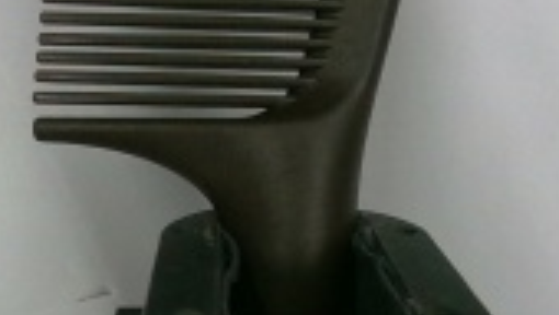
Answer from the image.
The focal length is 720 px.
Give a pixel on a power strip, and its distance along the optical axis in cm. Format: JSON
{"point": null, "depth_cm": null}
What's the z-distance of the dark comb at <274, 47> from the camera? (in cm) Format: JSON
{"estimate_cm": 10.0}
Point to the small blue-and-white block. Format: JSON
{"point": null}
